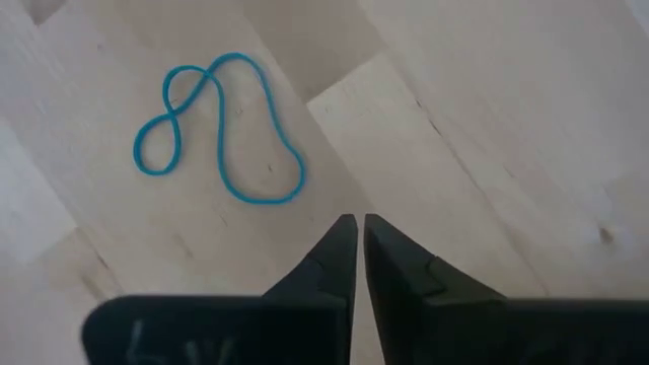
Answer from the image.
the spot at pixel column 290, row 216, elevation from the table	0 mm.
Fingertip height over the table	56 mm.
